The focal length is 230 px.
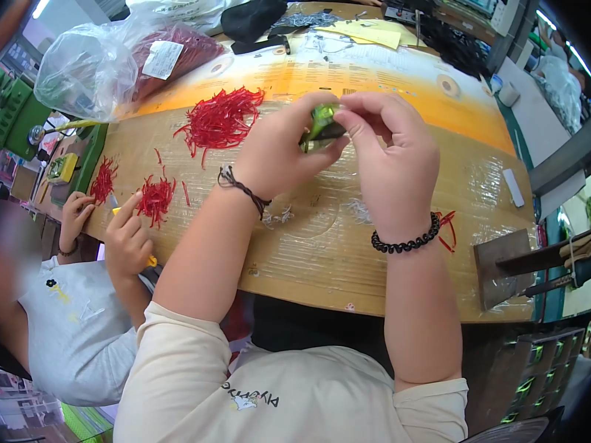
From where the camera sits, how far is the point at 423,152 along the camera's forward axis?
0.135 m

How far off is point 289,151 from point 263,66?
336 millimetres

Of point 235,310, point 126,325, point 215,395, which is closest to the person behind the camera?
point 215,395

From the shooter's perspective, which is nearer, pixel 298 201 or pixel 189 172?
pixel 298 201

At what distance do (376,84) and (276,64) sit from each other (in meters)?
0.212

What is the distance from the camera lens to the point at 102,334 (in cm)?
25.7

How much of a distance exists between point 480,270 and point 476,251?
0.094ft

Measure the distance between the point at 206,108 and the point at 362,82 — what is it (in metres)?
0.300

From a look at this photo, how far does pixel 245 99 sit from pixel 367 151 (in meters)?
0.301

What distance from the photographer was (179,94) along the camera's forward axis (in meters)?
0.419

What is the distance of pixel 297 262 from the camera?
0.292 metres

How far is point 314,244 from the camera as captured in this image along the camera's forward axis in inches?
11.64

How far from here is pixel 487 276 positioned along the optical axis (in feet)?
0.798

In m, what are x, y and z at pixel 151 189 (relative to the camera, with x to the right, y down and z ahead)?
(-0.253, -0.059, 0.341)

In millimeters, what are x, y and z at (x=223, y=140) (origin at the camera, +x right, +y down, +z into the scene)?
(-121, -138, 355)

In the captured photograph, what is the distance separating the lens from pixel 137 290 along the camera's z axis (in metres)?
0.291

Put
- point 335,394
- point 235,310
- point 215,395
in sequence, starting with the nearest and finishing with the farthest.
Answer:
point 215,395 → point 335,394 → point 235,310

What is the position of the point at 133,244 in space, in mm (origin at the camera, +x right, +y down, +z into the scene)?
(-226, 31, 259)

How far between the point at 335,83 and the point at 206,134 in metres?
0.255

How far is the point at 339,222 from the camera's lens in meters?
0.300

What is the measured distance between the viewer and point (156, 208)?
1.095 ft

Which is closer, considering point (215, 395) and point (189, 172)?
point (215, 395)

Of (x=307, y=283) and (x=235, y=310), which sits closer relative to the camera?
(x=307, y=283)
